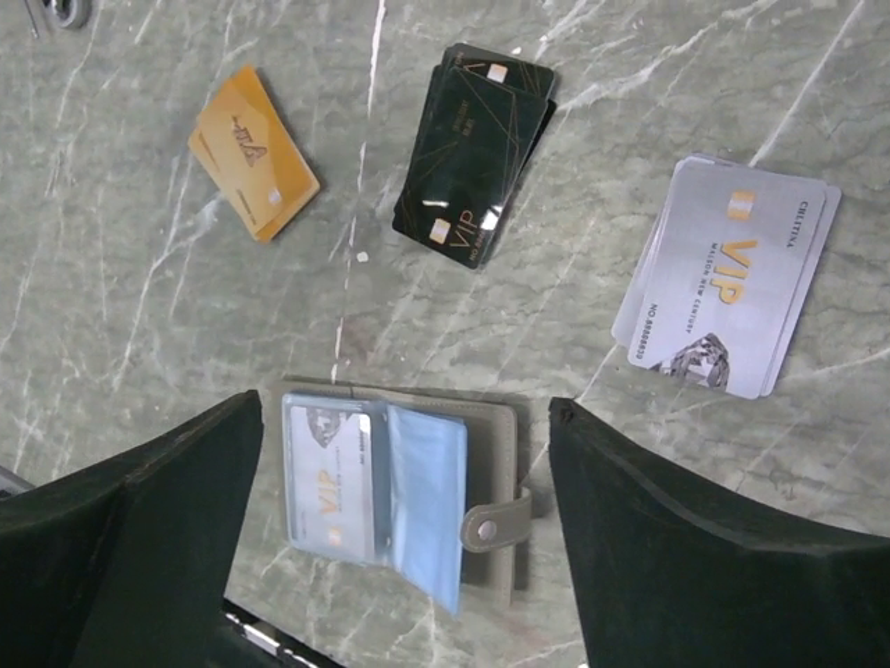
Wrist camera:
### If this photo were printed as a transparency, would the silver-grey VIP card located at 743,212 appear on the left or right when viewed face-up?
right

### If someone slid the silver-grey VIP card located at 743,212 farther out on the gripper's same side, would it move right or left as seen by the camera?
right

